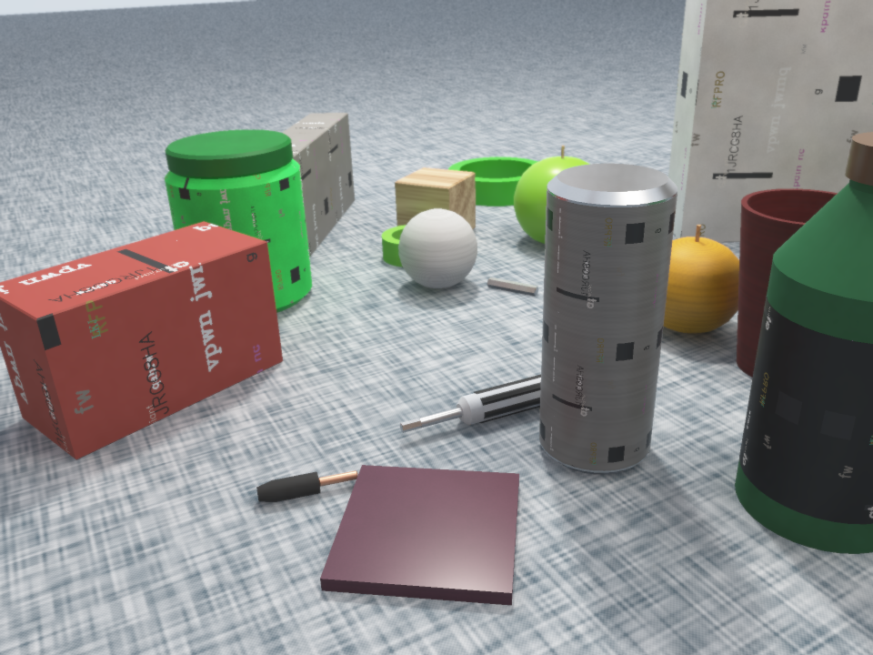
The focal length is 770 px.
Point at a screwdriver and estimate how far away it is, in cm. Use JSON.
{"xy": [486, 404], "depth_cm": 39.2}
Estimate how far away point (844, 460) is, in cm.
28.9
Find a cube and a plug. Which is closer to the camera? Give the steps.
Cube: pixel (436, 194), depth ≈ 62.7 cm
Plug: pixel (299, 486), depth ≈ 34.4 cm
Compare the depths: 34.4 < 62.7
Closer to the camera: plug
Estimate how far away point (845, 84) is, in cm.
57.1
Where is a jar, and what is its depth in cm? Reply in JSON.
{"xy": [245, 197], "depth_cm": 48.6}
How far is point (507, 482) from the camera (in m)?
0.344
